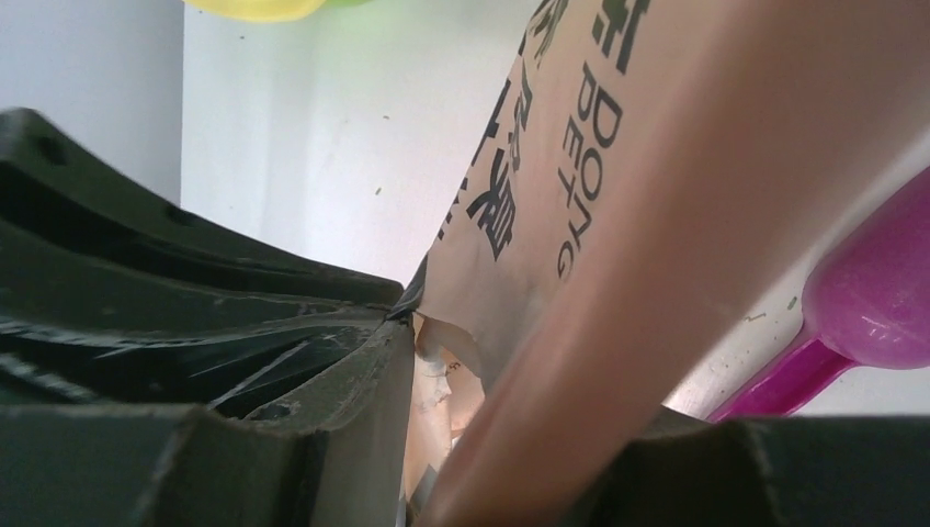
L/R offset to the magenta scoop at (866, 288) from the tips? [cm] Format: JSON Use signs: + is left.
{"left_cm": -17.2}

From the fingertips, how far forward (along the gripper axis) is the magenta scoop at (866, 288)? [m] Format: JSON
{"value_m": 0.036}

